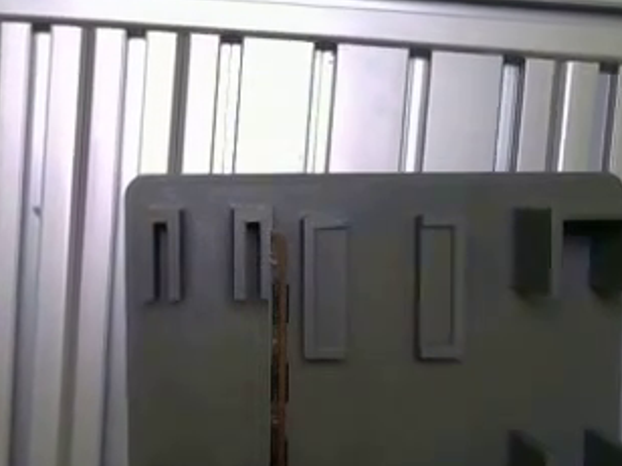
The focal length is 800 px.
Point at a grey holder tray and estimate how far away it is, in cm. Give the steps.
Location: (457, 299)
Endpoints: (130, 376), (618, 395)
Size in the image = √((618 − 130)² + (395 − 376)²) = 488 px
Real size ≈ 20.5 cm
Distance = focal length × real size / size in the image = 800 × 20.5 / 488 = 33.6 cm
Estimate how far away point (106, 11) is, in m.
0.329
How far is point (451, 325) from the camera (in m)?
0.323
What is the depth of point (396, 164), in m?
0.332
